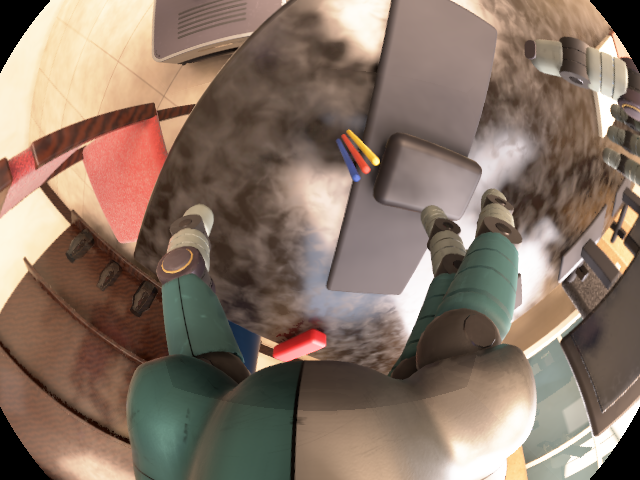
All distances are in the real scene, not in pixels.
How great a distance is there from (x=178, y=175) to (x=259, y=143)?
134mm

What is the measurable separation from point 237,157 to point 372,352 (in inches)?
24.06

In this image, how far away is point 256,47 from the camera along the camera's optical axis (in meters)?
0.169

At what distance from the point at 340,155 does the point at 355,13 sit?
0.601 ft

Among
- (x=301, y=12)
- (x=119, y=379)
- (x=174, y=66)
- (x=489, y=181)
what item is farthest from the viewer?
(x=119, y=379)

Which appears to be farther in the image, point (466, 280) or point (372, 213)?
point (372, 213)

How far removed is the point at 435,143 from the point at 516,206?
0.243 m

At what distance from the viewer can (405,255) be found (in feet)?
1.070

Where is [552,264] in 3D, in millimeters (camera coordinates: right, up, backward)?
(721, -76, -392)

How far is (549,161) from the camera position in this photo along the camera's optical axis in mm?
224

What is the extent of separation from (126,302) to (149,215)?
1.501 m

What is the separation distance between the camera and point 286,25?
0.506 feet

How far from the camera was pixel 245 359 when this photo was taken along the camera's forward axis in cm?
114.7

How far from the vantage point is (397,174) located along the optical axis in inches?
8.58

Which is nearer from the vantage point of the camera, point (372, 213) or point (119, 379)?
point (372, 213)

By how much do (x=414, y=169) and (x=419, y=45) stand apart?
5.86 inches

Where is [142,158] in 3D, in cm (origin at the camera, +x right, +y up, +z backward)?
(-56.3, 25.8, -49.3)

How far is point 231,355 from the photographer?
0.273 feet

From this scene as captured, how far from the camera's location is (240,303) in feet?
1.401

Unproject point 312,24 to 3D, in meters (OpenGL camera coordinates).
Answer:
(-0.008, 0.236, -0.155)

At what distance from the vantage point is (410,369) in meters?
0.075

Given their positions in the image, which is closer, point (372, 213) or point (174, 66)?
point (372, 213)

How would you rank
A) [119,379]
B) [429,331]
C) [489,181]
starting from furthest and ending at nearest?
[119,379], [489,181], [429,331]
